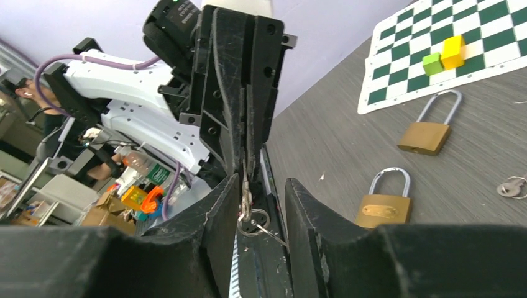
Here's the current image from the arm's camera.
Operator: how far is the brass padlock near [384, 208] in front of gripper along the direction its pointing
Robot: About 3.2 inches
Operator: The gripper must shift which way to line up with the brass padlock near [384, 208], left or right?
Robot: Right
